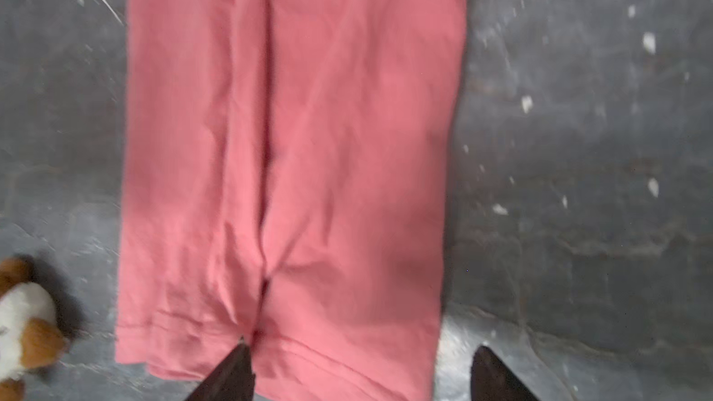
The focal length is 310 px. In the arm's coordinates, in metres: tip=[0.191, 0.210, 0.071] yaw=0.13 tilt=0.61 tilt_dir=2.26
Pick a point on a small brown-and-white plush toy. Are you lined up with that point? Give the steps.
Small brown-and-white plush toy: pixel (5, 340)
Going straight down, the gripper lands at: (401, 301)
Gap right in the picture ≈ -0.279 m
Gap up in the picture ≈ -0.047 m
Picture right, in the arm's axes = (cos(yaw), sin(yaw)) = (cos(0.13), sin(0.13)) = (0.992, 0.130)
Picture up, in the arm's axes = (-sin(yaw), cos(yaw)) = (-0.130, 0.992)
Move = gap right × picture right + gap up × picture up = -0.279 × (0.992, 0.130) + (-0.047) × (-0.130, 0.992) = (-0.271, -0.083) m
Goal = tip + move = (0.191, 0.210) + (-0.271, -0.083) = (-0.080, 0.127) m
Distance to move = √((-0.271)² + (-0.083)²) = 0.283 m
Lined up (within 0.02 m)? 0.283 ≥ 0.02, so no
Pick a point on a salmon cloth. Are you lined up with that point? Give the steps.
Salmon cloth: pixel (298, 17)
Going straight down, the gripper lands at: (401, 301)
Gap right in the picture ≈ -0.060 m
Gap up in the picture ≈ 0.143 m
Picture right, in the arm's axes = (cos(yaw), sin(yaw)) = (cos(0.13), sin(0.13)) = (0.992, 0.130)
Picture up, in the arm's axes = (-sin(yaw), cos(yaw)) = (-0.130, 0.992)
Move = gap right × picture right + gap up × picture up = -0.060 × (0.992, 0.130) + 0.143 × (-0.130, 0.992) = (-0.078, 0.134) m
Goal = tip + move = (0.191, 0.210) + (-0.078, 0.134) = (0.113, 0.344) m
Distance to move = √((-0.078)² + 0.134²) = 0.155 m
Lined up (within 0.02 m)? 0.155 ≥ 0.02, so no
